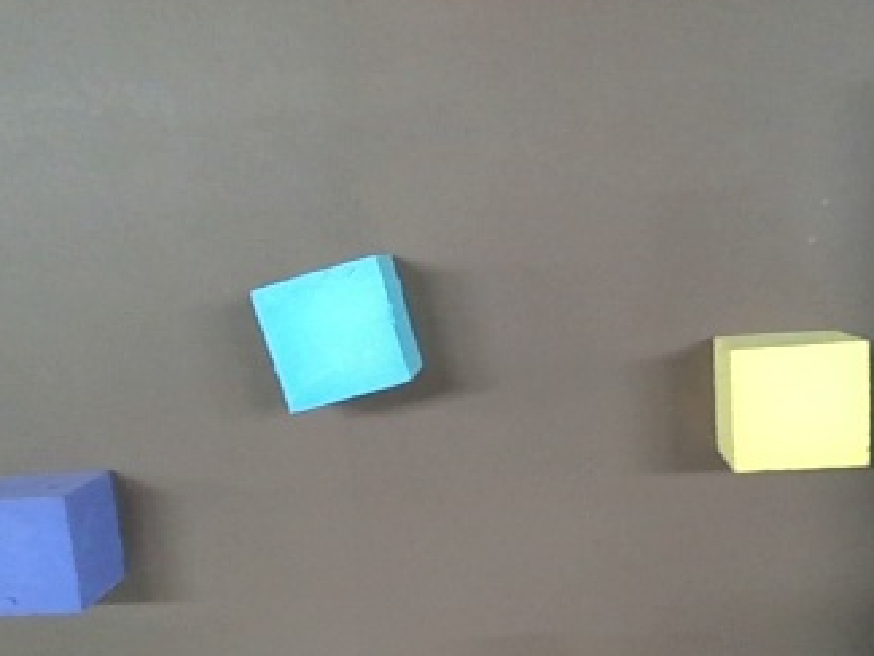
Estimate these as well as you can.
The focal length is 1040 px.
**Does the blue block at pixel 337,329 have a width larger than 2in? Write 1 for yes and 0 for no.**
1

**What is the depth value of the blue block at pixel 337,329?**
48.5cm.

